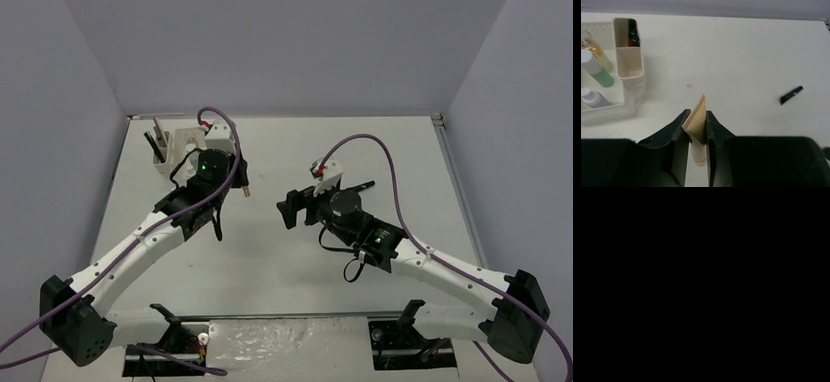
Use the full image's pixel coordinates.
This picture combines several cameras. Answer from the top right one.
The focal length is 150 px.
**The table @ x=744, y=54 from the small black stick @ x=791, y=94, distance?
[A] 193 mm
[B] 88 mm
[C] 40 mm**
A

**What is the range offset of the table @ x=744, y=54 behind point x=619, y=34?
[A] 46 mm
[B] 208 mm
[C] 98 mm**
B

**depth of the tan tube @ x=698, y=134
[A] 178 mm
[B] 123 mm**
B

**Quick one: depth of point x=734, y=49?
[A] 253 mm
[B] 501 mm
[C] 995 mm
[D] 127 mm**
B

